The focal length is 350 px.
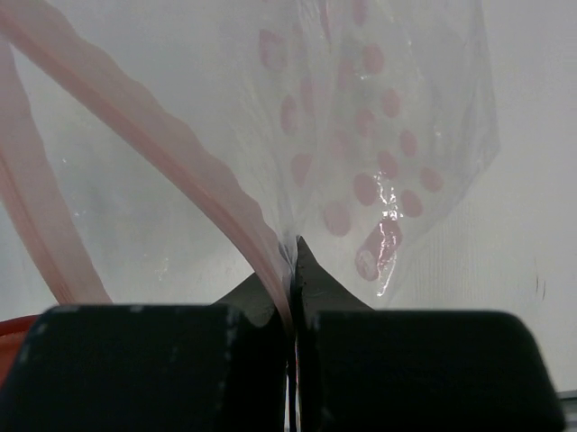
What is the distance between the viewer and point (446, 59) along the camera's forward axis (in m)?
0.37

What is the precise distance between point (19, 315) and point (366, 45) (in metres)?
0.47

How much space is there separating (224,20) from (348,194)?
22.2 centimetres

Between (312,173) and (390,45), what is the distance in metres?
0.16

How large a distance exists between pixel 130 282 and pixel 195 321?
0.39 m

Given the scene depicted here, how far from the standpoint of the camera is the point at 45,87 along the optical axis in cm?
35.9

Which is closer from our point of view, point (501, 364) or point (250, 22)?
point (501, 364)

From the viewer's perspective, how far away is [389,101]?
37.3 centimetres

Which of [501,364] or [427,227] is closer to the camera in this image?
[501,364]

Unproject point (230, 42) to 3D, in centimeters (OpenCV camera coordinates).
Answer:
(-6.3, -17.8, 35.9)

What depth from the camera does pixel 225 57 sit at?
360 millimetres

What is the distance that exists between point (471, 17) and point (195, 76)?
0.31m

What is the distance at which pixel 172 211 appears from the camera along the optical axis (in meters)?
0.38

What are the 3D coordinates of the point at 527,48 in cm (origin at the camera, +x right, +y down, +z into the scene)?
(27.3, -19.3, 40.0)

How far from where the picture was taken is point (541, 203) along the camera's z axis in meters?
0.41

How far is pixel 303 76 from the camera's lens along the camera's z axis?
1.185ft

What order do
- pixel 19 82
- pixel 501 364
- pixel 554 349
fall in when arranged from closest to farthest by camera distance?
pixel 501 364 < pixel 19 82 < pixel 554 349

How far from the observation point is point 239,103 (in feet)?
1.20

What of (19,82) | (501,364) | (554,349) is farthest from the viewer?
(554,349)

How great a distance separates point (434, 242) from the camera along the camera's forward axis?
1.311 feet

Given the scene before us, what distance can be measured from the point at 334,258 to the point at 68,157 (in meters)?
0.30

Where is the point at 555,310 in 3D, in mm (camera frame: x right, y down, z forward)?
(323, 116, 420)

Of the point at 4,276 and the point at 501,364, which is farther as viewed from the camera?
the point at 4,276
